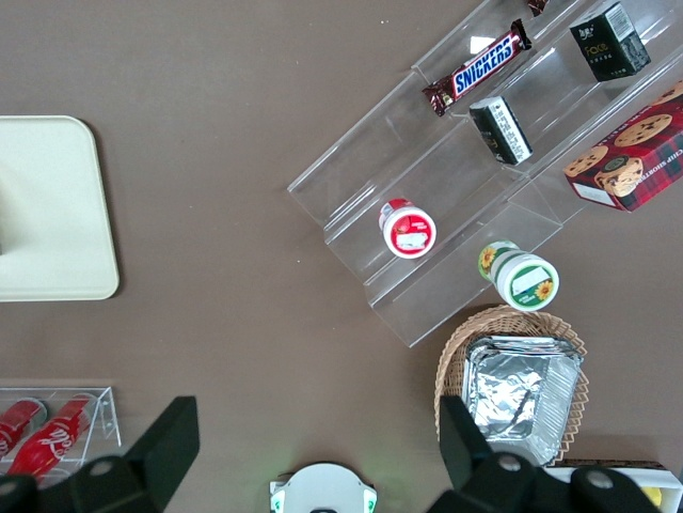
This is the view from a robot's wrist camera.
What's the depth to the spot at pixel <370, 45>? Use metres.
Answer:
0.542 m
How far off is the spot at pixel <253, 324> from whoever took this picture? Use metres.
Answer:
0.657 m
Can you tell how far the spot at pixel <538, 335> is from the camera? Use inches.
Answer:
25.4 in
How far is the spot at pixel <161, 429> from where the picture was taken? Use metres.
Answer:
0.118 m
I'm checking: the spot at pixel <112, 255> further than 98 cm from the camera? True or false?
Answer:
False
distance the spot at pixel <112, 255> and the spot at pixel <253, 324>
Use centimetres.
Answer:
22.4 cm
